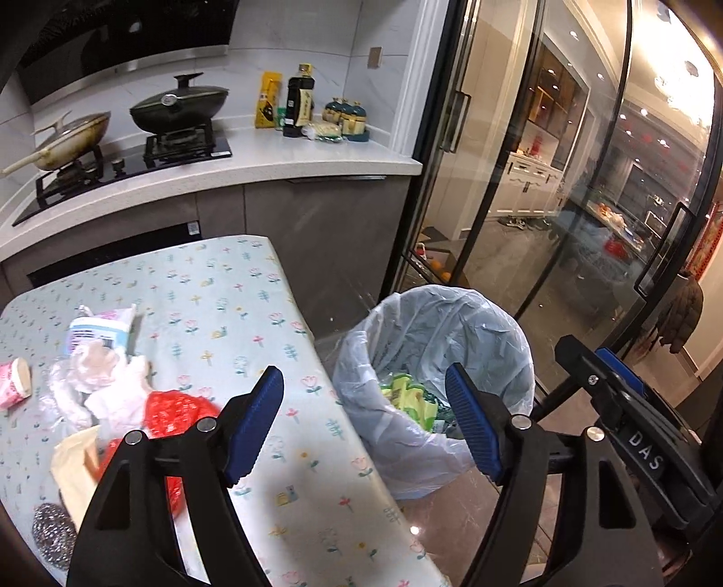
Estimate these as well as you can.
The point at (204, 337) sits 0.287 metres from the camera.
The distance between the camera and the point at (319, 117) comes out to 1.023 metres.
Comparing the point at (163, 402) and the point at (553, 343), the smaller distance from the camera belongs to the point at (163, 402).
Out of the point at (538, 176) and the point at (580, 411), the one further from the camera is the point at (580, 411).
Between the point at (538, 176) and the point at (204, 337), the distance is 0.749 metres.
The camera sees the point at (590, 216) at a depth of 0.445 metres.
